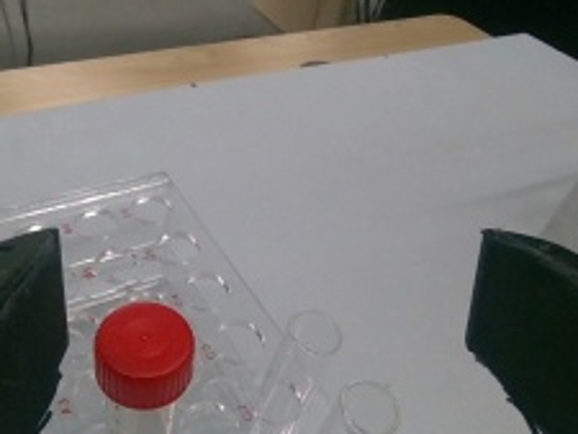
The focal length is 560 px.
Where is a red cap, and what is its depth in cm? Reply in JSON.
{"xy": [145, 345], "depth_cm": 11.4}
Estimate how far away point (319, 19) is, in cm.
178.8
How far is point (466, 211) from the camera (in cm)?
36.4
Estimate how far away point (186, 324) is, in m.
0.119
